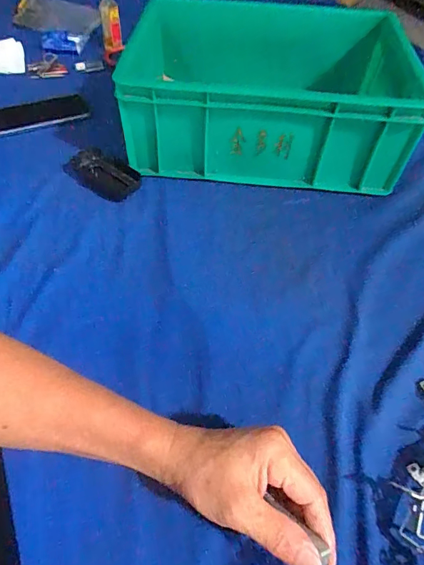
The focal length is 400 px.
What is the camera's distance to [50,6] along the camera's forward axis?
88.8 centimetres

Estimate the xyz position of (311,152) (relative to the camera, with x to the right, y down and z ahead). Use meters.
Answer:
(0.136, -0.179, 0.546)

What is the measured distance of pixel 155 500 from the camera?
334 millimetres

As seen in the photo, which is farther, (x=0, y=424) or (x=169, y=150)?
(x=169, y=150)

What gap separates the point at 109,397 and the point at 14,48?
30.43 inches

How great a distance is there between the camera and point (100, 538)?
1.051 feet

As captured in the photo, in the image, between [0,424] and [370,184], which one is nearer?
[0,424]

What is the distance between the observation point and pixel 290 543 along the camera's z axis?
0.874ft

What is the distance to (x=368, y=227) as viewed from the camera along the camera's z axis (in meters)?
0.55

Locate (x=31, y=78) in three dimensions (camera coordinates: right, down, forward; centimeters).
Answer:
(-35.1, -39.7, 75.9)

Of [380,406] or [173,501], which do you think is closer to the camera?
[173,501]

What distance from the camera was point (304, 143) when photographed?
53.7 cm

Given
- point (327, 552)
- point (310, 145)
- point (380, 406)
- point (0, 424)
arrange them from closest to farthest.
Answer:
point (327, 552), point (0, 424), point (380, 406), point (310, 145)

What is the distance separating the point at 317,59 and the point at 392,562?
0.76 m

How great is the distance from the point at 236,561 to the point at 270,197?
436 millimetres

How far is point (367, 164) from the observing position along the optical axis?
553 millimetres

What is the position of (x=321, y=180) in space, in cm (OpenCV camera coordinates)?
(15.8, -14.8, 57.9)

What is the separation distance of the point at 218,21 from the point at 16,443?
2.269 ft

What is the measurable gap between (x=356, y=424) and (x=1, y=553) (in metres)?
0.38

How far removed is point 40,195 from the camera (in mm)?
554

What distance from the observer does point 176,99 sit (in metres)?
0.49

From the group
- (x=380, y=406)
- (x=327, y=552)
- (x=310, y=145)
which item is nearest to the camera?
(x=327, y=552)

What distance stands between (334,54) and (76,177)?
0.52m
